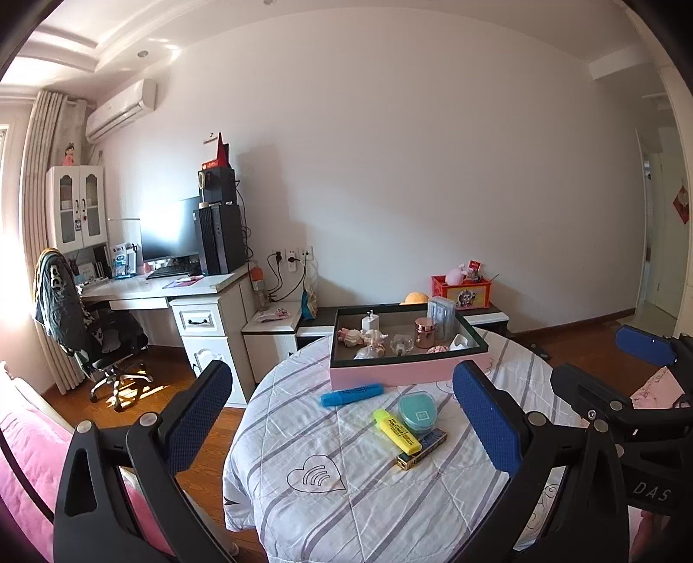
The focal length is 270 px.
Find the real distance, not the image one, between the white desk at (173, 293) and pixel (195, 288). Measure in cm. 14.0cm
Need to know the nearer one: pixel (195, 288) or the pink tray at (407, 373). the pink tray at (407, 373)
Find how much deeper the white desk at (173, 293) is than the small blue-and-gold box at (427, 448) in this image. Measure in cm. 86.4cm
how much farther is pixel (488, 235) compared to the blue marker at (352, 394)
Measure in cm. 114.0cm
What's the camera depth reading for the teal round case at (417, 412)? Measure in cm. 32.5cm
